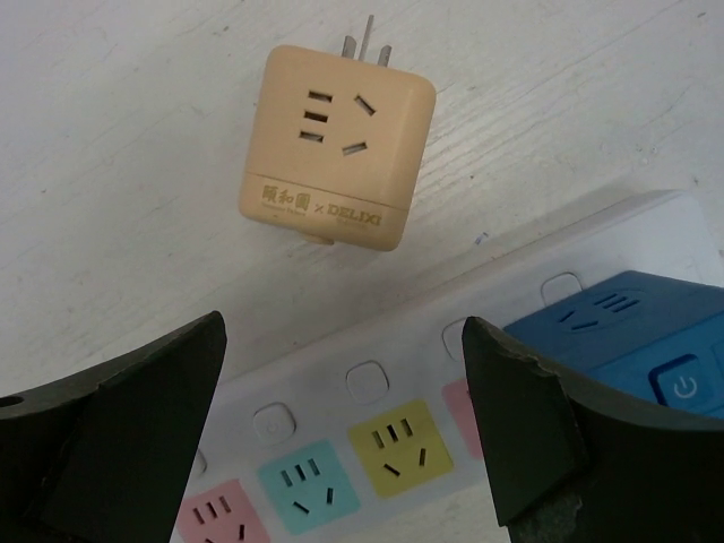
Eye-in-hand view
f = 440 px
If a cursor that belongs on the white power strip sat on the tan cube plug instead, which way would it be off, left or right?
Left

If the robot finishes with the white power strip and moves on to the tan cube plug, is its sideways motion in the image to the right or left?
Left

